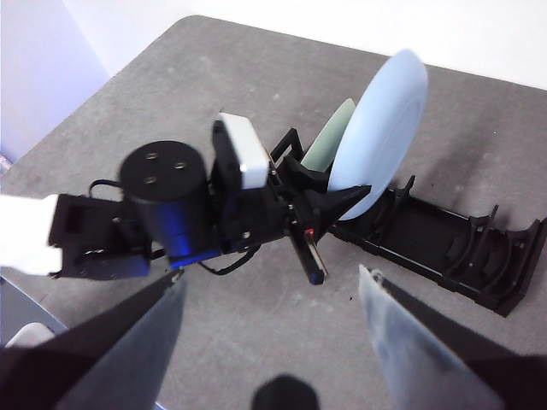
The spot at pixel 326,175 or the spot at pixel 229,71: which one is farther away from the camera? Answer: the spot at pixel 229,71
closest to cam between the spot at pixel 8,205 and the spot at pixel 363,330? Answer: the spot at pixel 8,205
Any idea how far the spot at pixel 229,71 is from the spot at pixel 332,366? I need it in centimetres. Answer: 68 cm
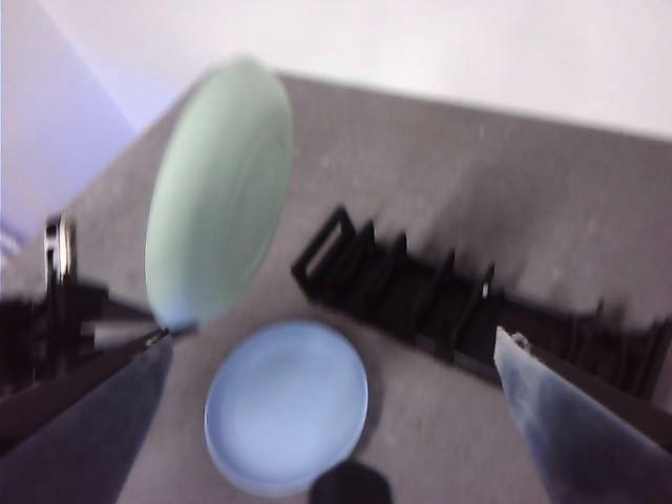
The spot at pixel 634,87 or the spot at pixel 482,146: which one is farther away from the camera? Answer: the spot at pixel 482,146
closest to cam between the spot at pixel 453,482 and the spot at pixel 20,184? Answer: the spot at pixel 453,482
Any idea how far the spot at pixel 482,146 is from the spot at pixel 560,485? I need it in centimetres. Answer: 69 cm
